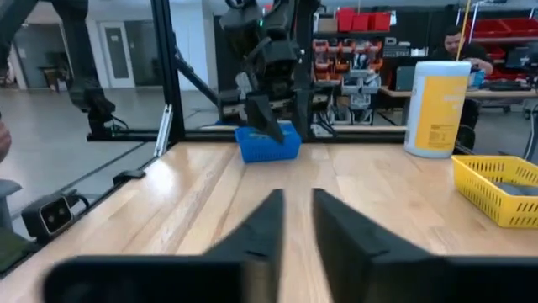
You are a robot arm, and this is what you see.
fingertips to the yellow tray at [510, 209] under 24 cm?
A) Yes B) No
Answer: B
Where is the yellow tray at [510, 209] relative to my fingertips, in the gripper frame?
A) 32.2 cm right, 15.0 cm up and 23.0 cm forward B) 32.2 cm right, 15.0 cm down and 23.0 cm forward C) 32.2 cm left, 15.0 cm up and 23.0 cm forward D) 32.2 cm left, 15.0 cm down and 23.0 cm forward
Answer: B
